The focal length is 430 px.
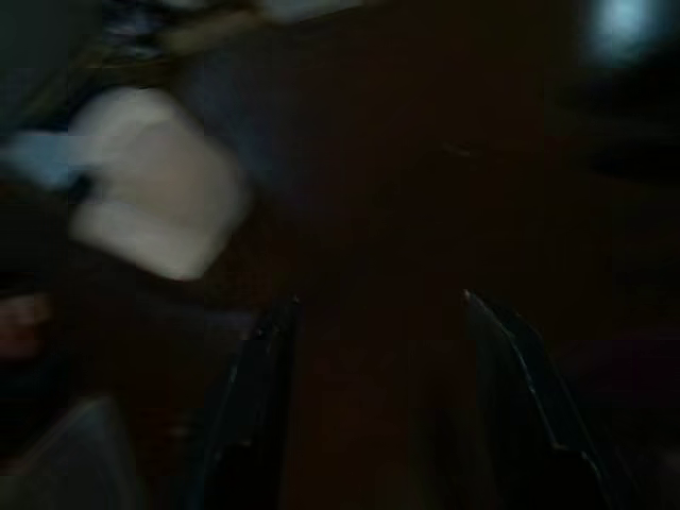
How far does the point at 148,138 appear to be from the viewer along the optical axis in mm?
320

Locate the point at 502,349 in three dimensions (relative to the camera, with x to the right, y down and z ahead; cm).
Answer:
(3.1, 1.9, 8.6)

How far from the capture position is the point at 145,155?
0.32m

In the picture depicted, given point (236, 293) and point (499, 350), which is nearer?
point (499, 350)

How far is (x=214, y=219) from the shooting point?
0.38m

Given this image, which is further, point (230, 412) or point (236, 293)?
point (236, 293)

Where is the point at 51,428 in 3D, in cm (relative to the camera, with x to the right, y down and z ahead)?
(-22.8, 13.8, 33.9)

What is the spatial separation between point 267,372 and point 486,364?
0.05m

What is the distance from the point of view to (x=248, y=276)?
34.8 cm

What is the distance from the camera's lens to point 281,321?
9.3cm

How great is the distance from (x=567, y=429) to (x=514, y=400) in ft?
0.04

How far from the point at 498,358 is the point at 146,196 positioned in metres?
0.31

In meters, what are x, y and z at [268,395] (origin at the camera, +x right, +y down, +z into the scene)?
(-0.013, 0.024, 0.073)

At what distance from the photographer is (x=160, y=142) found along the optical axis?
0.33 metres

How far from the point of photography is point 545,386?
7.2 centimetres

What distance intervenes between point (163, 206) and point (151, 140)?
0.05 metres

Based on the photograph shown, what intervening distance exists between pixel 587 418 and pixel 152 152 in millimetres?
328

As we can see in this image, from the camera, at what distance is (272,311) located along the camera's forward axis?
0.320ft

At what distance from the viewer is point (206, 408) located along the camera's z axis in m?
0.07

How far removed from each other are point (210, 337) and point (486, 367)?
0.886 feet
